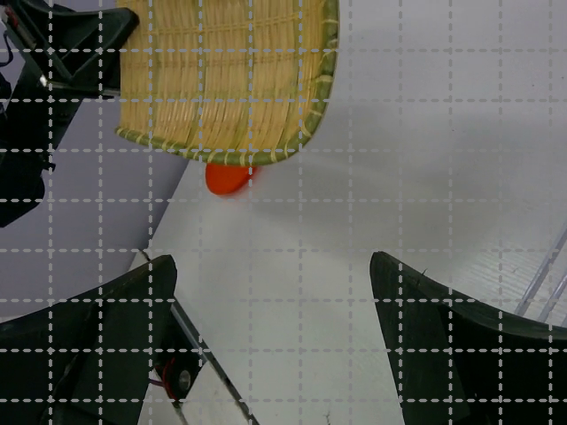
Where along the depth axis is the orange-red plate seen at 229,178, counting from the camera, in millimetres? 615 mm.
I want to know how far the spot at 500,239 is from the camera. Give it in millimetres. 293 mm.
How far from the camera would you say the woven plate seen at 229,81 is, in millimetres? 275 mm.
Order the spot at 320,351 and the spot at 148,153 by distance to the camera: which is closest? The spot at 320,351.
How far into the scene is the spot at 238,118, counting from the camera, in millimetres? 272 mm.
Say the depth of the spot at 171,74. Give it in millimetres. 294 mm.
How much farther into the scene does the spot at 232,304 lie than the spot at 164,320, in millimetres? 381 mm.
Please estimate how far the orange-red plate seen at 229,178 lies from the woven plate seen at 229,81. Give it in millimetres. 347 mm.
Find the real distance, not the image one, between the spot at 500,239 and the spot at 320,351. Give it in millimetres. 213 mm.
